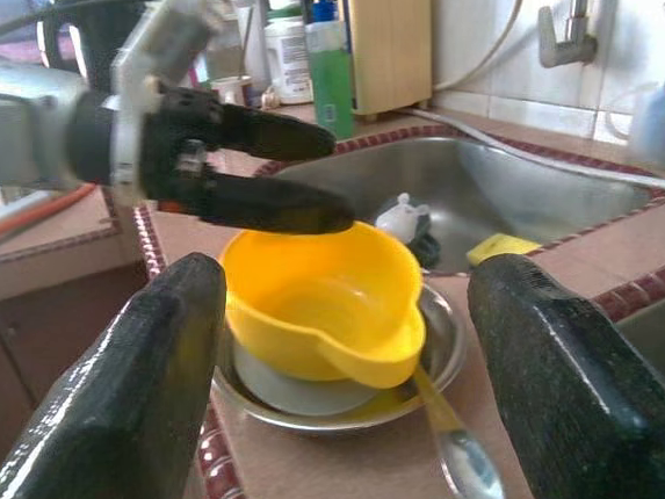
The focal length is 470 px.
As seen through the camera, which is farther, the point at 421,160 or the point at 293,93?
the point at 293,93

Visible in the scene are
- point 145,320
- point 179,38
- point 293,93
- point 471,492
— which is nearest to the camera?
point 145,320

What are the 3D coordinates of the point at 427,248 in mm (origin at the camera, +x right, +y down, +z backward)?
(138, -1, -686)

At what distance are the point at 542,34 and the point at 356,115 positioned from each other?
335mm

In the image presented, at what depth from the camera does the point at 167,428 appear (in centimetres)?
6.3

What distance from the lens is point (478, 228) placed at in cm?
71.3

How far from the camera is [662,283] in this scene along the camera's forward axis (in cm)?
32.5

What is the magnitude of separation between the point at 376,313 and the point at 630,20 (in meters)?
0.50

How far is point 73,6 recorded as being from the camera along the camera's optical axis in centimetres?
22.2

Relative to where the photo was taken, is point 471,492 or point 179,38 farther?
point 179,38

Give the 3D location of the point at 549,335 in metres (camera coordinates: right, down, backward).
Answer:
(0.032, 0.013, -0.069)

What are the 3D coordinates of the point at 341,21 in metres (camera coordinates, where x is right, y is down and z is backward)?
(0.013, -0.336, -0.684)

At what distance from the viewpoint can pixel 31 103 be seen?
205mm

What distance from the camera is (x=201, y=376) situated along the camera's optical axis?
8.2 centimetres

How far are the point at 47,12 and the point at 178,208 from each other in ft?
0.37

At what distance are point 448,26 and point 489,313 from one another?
81.0 centimetres

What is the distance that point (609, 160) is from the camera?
0.54 m

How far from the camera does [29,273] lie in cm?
77.5

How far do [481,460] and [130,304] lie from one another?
16.5 centimetres

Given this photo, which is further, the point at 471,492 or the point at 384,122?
the point at 384,122

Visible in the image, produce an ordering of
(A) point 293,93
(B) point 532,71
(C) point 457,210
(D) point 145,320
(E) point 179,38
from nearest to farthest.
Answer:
(D) point 145,320
(E) point 179,38
(B) point 532,71
(C) point 457,210
(A) point 293,93

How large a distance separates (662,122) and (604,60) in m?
0.14

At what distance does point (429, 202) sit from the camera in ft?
2.51
